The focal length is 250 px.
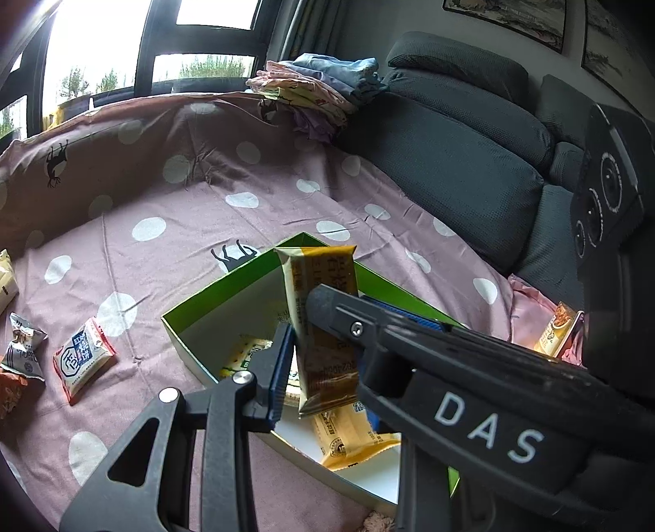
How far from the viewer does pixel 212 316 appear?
243 mm

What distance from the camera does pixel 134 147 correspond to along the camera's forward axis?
40.3cm

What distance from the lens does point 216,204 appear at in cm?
46.0

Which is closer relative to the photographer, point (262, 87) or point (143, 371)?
point (143, 371)

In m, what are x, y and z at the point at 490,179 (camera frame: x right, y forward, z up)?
(0.458, 0.570, 0.250)

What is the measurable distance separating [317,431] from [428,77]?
1070 mm

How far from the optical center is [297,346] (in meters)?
0.119

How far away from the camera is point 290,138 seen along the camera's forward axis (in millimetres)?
679

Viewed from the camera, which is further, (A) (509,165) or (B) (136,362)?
(A) (509,165)

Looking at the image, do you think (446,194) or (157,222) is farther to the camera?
(446,194)

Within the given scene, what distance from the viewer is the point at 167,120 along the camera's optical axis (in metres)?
0.444

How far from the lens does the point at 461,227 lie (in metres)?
0.601

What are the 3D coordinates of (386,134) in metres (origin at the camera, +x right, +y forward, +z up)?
(0.183, 0.703, 0.422)

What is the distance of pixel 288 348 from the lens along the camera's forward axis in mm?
103

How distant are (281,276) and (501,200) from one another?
61.8 centimetres

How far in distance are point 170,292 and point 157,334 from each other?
0.068 meters

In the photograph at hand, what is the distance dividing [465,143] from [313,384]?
78.4 centimetres

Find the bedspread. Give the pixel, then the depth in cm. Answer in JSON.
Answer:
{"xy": [163, 253], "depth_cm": 33.5}
